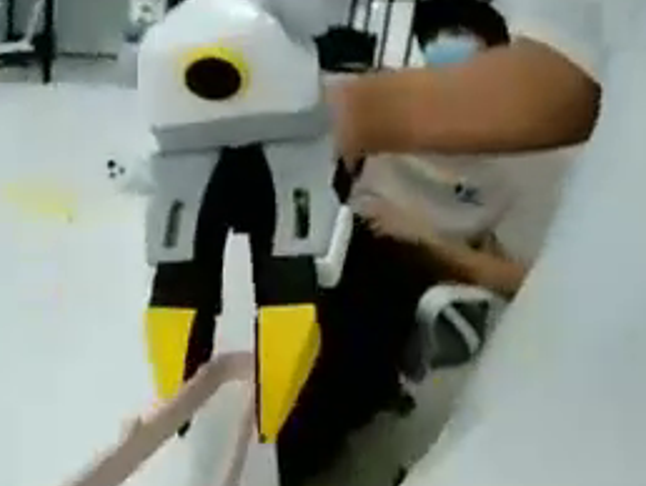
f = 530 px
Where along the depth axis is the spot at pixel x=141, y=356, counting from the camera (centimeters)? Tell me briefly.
In this image, the depth of the spot at pixel x=141, y=356 is roughly 39.4 cm.

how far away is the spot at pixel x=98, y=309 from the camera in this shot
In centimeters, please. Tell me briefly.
The spot at pixel x=98, y=309 appears at a camera distance of 44.0 cm.

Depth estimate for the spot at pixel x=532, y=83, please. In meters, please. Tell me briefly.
The distance from the camera to the spot at pixel x=532, y=83 is 0.372 m.

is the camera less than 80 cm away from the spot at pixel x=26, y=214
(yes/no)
yes

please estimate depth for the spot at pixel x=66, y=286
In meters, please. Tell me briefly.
The z-distance from the camera to the spot at pixel x=66, y=286 is 0.460 m.

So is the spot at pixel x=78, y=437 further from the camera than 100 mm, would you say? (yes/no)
yes

